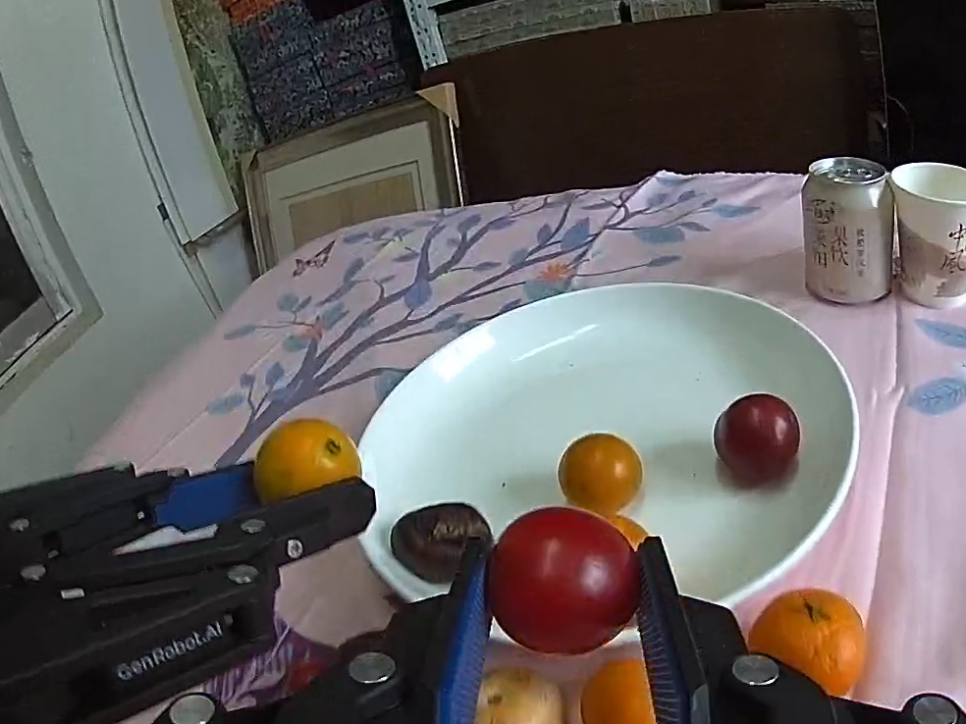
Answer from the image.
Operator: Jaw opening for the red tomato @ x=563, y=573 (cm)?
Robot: 2.9 cm.
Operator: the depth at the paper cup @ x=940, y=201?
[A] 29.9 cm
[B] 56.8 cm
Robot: [A]
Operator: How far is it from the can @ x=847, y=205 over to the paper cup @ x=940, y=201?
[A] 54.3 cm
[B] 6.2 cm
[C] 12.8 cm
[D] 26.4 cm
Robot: [B]
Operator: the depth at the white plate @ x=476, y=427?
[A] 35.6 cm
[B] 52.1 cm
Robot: [A]
